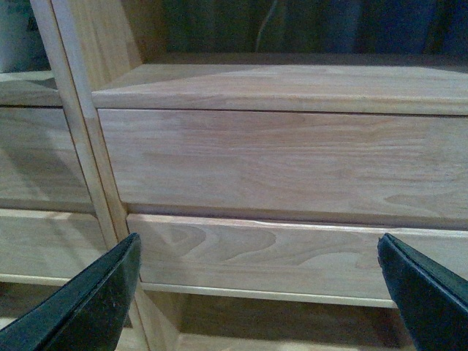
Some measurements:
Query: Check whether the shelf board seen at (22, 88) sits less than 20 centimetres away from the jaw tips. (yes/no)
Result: No
